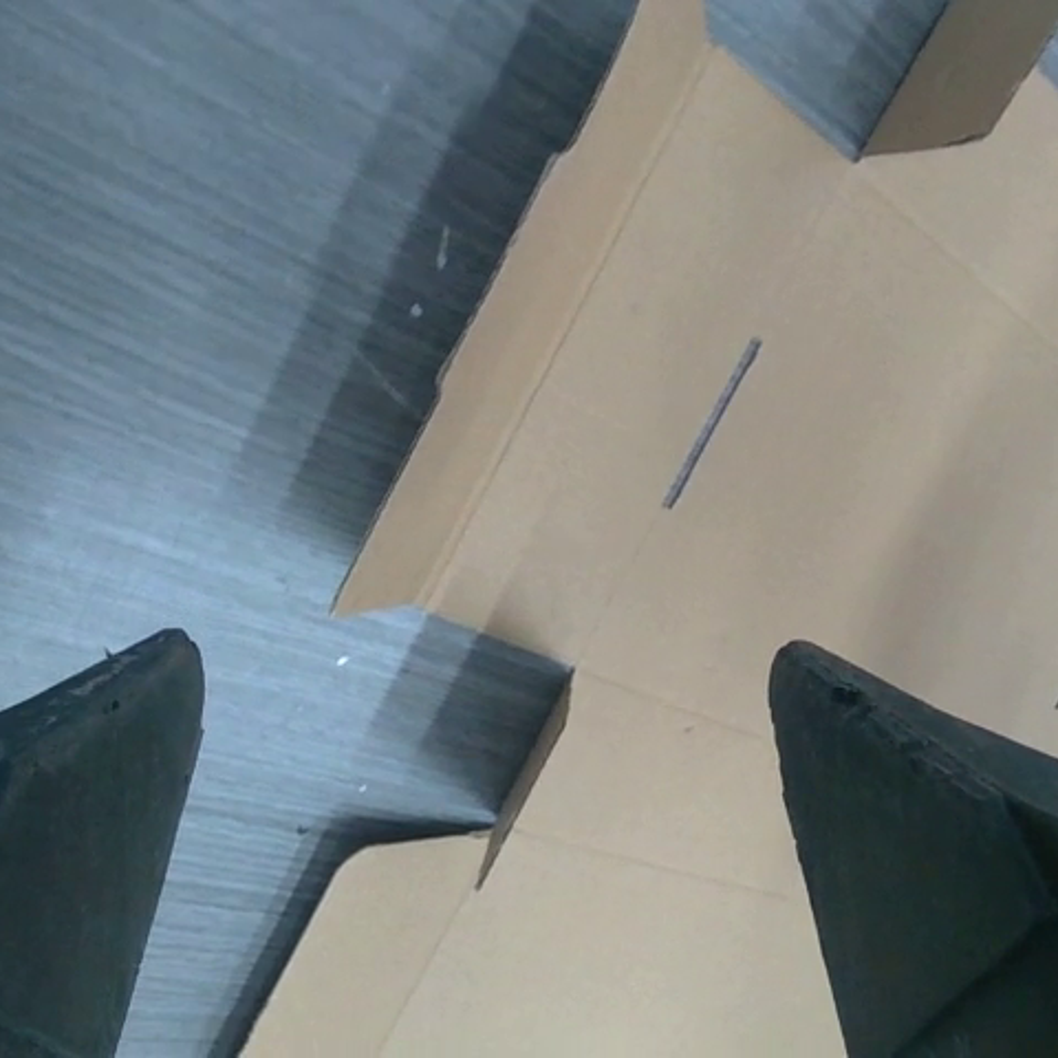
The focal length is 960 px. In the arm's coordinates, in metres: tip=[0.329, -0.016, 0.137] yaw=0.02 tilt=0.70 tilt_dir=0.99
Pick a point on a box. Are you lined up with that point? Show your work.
Box: at (845, 402)
Spot straight below the gripper: (295, 475)
Offset right in the picture ≈ 0.187 m
Offset up in the picture ≈ 0.006 m
Picture right, in the arm's axes = (cos(yaw), sin(yaw)) = (cos(0.02), sin(0.02)) = (1.000, 0.020)
Picture up, in the arm's axes = (-sin(yaw), cos(yaw)) = (-0.020, 1.000)
Move = offset right × picture right + offset up × picture up = 0.187 × (1.000, 0.020) + 0.006 × (-0.020, 1.000) = (0.187, 0.010) m
Target = tip + move = (0.329, -0.016) + (0.187, 0.010) = (0.516, -0.006) m
Length of the move = √(0.187² + 0.010²) = 0.187 m
Lined up (within 0.02 m)? 0.187 ≥ 0.02, so no
